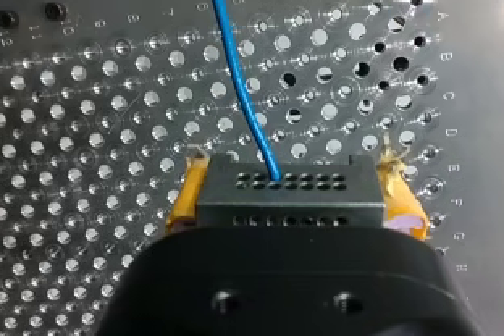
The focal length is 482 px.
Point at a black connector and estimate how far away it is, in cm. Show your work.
Pixel: (288, 206)
Opposite edges: (198, 189), (380, 191)
Size in the image = √((380 − 198)² + (191 − 189)²) = 182 px
True size ≈ 4.4 cm
Depth = focal length × true size / size in the image = 482 × 4.4 / 182 = 11.7 cm
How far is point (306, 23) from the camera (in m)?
0.256
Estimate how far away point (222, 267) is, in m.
0.081
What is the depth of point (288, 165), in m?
0.126
